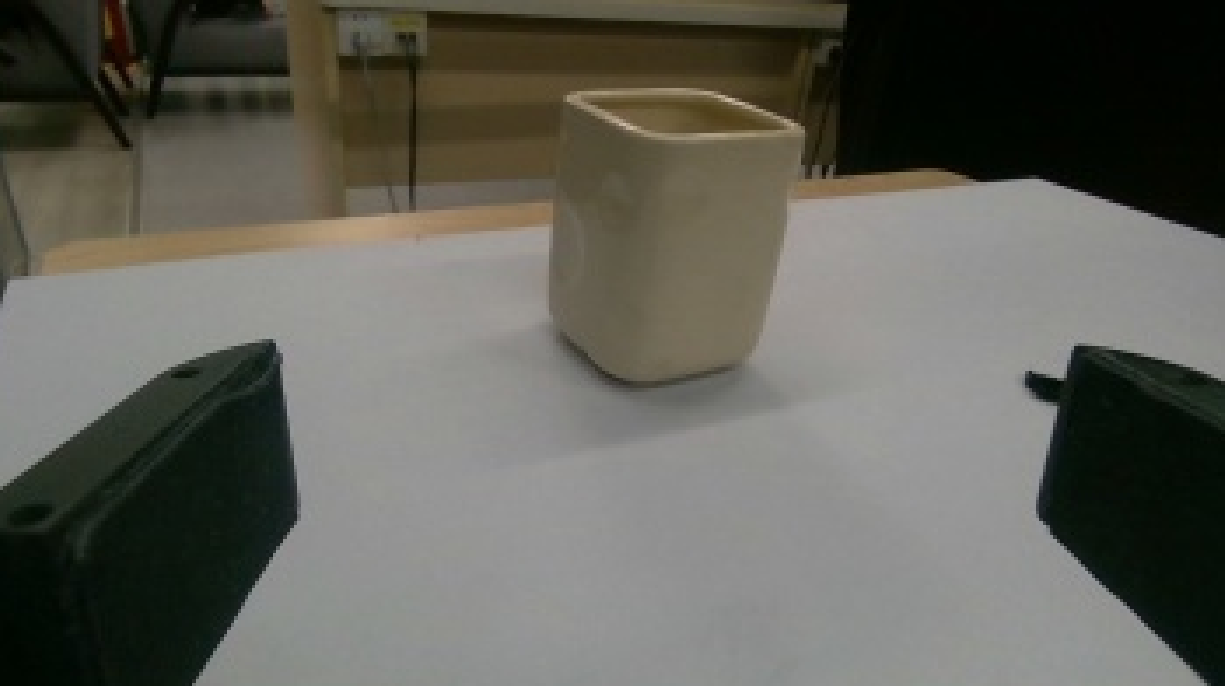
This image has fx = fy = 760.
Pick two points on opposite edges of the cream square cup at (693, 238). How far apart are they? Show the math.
Real size ≈ 9.3 cm
Endpoints: (555, 226), (779, 246)
Size in pixels = √((779 − 555)² + (246 − 226)²) = 225 px
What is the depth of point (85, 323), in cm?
33.3
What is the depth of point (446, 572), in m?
0.224
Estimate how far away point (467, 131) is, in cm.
165.8
